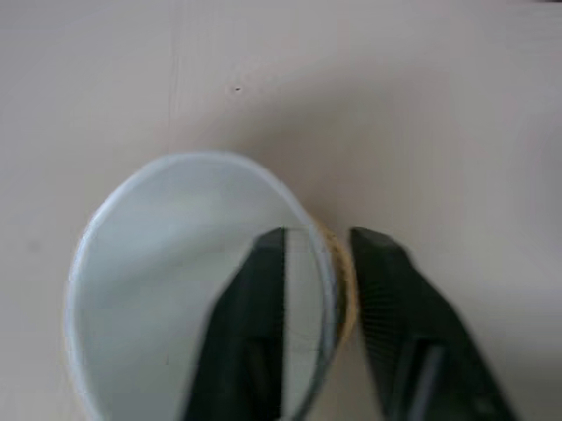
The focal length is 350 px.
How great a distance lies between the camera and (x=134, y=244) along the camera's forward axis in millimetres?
113

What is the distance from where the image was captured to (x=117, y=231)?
0.357ft

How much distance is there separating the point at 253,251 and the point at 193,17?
0.684ft

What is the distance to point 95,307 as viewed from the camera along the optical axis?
0.344 ft

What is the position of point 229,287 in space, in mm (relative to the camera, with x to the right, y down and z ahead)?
(-11, 16, 72)

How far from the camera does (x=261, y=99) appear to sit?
0.191 m

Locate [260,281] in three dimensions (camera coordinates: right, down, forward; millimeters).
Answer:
(-4, 14, 71)

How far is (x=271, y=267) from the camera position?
0.074 meters

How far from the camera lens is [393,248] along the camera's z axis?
7.9 cm

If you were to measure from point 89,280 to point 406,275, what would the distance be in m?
0.092

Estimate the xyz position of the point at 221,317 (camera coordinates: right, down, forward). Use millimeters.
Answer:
(-12, 20, 67)

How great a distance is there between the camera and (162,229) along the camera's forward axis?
4.64 inches

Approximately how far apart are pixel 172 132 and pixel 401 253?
184 millimetres

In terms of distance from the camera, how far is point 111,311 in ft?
0.350

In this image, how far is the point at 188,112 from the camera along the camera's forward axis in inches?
8.53
